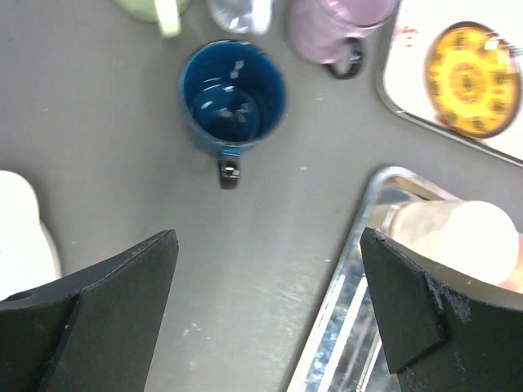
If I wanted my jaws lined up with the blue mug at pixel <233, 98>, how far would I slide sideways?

left: 3.7cm

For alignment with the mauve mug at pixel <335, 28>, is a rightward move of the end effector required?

yes

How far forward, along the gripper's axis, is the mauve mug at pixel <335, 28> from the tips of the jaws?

23.4cm

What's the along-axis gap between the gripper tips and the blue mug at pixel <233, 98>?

21.6cm

